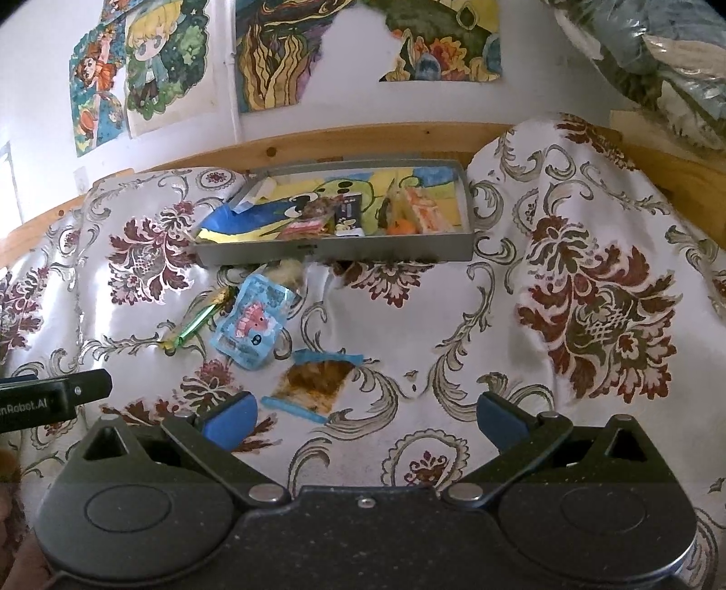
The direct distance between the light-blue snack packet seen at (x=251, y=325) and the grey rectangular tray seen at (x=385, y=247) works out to 0.16 m.
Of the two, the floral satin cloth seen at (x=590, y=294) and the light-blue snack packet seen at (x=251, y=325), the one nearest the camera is the floral satin cloth.
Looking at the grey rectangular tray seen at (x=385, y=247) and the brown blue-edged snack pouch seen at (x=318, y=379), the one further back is the grey rectangular tray.
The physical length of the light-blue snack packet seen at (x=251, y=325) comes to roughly 0.09 m.
